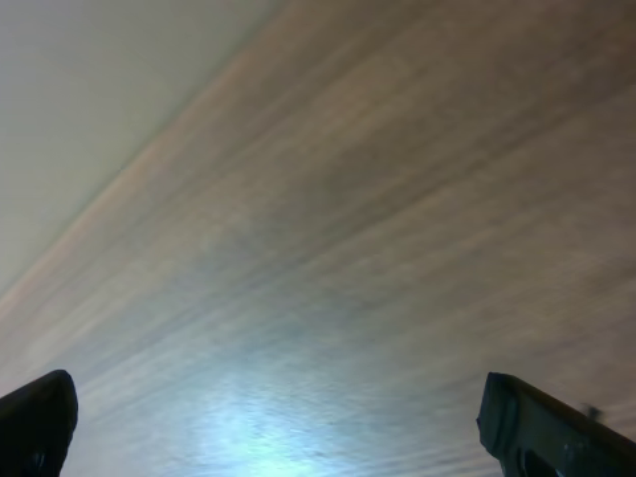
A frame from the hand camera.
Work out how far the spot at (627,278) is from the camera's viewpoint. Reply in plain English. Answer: The image puts the spot at (627,278) at a depth of 6.3 inches.
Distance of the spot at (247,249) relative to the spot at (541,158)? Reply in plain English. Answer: The 3D distance between the spot at (541,158) and the spot at (247,249) comes to 7.2 inches.
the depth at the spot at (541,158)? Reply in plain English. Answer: The spot at (541,158) has a depth from the camera of 7.6 inches.
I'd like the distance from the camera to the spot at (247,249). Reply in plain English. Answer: The camera sees the spot at (247,249) at a depth of 11.6 inches.
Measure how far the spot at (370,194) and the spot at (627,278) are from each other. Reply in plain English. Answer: Taking depth into account, the spot at (370,194) and the spot at (627,278) are 4.8 inches apart.
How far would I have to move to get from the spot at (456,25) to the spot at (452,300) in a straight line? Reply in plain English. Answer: The actual distance between the spot at (456,25) and the spot at (452,300) is close to 6.1 inches.
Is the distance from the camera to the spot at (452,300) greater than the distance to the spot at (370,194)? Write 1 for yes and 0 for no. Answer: 0
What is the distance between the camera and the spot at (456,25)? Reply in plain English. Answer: From where the picture was taken, the spot at (456,25) is about 9.6 inches away.
